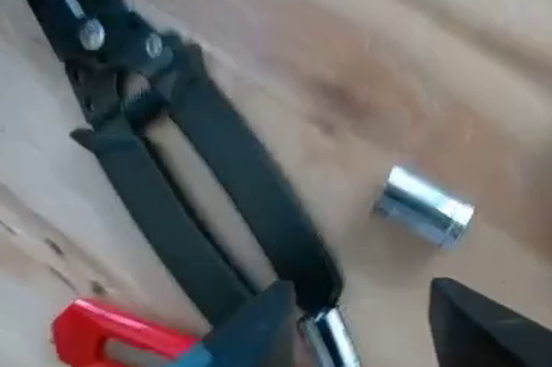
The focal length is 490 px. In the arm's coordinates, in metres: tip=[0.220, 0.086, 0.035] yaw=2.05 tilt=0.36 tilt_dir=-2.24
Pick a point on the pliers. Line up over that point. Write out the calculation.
Pliers: at (149, 194)
Spot straight below the gripper: (376, 267)
Error right in the picture ≈ -0.072 m
Error up in the picture ≈ 0.023 m
Picture right, in the arm's axes = (cos(yaw), sin(yaw)) = (cos(2.05), sin(2.05)) = (-0.461, 0.887)
Picture up, in the arm's axes = (-sin(yaw), cos(yaw)) = (-0.887, -0.461)
Move = error right * picture right + error up * picture up = -0.072 * (-0.461, 0.887) + 0.023 * (-0.887, -0.461) = (0.013, -0.074) m
Goal = tip + move = (0.220, 0.086) + (0.013, -0.074) = (0.233, 0.012) m
Length of the move = sqrt(0.013^2 + (-0.074)^2) = 0.075 m
Already lined up (within 0.02 m)? 0.075 >= 0.02, so no
